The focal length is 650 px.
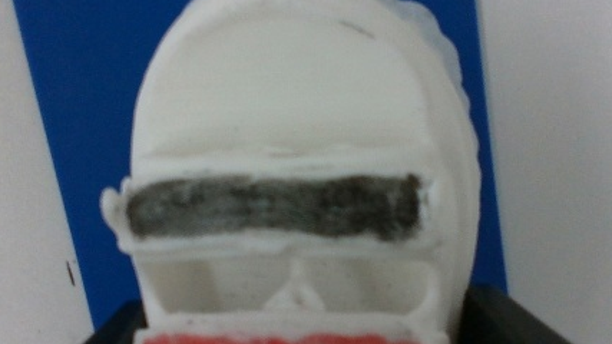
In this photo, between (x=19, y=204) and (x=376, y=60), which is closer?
(x=376, y=60)

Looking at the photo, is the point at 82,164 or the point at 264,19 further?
the point at 82,164

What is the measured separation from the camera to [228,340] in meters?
0.09

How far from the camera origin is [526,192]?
15.4cm

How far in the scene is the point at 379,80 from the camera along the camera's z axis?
0.326 ft

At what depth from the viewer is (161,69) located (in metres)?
0.10

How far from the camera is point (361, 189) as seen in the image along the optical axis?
9.1cm

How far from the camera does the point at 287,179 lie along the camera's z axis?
92mm

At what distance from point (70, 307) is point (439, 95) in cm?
9.8

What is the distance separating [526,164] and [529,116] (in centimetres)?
1.1

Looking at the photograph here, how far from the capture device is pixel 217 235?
9.4 centimetres

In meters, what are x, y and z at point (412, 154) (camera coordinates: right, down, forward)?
(0.015, -0.003, 0.093)

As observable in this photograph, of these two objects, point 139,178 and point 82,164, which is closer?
point 139,178

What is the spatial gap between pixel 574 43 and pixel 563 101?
0.01 meters

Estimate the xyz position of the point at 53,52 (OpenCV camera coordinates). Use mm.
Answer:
(-55, -26, 143)

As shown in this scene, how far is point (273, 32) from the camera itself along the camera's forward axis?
0.10 m

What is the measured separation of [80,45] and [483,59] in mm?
89

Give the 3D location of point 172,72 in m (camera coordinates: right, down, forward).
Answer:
(-0.021, -0.016, 0.101)

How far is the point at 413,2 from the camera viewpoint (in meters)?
0.14

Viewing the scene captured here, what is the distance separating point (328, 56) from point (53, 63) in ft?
0.24

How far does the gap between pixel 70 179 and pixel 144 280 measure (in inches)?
2.31
